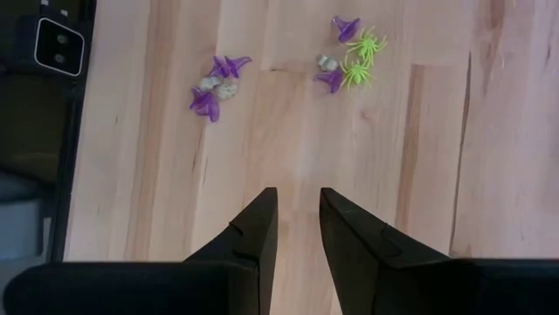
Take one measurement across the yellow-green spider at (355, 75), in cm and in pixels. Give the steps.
True size ≈ 2.5 cm
Endpoints: (342, 70), (368, 81)
Size in pixels = √((368 - 342)² + (81 - 70)²) = 28 px
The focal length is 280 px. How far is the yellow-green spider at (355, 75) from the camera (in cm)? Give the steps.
Depth = focal length × true size / size in pixels = 280 × 2.5 / 28 = 25.0 cm
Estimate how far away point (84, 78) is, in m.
0.29
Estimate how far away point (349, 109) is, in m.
0.24
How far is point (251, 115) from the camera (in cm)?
26.0
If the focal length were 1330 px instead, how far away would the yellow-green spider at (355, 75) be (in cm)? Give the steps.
Depth = focal length × true size / size in pixels = 1330 × 2.5 / 28 = 118.8 cm
